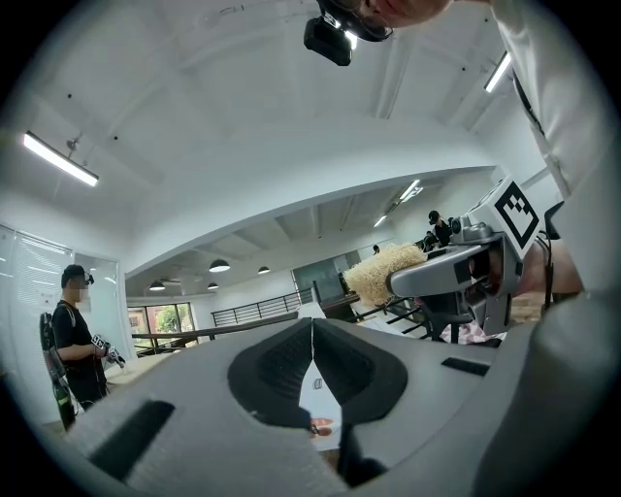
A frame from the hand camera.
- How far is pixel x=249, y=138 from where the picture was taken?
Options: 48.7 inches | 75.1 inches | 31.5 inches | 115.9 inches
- 75.1 inches
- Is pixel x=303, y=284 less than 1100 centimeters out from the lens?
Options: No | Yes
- Yes
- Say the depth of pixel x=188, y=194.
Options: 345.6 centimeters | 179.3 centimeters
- 179.3 centimeters
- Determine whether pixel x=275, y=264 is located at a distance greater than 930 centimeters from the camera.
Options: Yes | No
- No
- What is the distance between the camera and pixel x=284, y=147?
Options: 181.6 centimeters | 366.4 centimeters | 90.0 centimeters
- 181.6 centimeters
